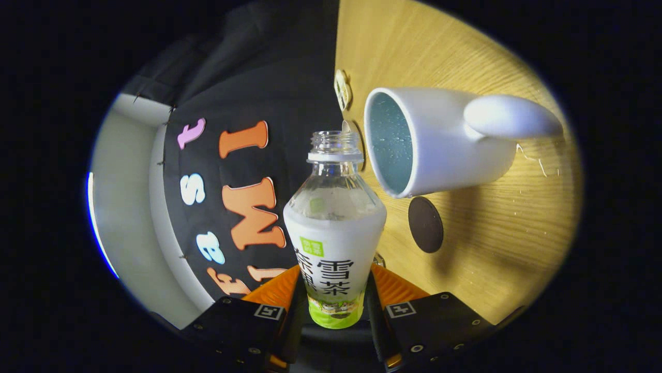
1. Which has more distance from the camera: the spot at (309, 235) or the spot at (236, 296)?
the spot at (236, 296)
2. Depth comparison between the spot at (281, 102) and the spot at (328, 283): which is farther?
the spot at (281, 102)
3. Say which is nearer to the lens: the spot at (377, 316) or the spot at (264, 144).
the spot at (377, 316)
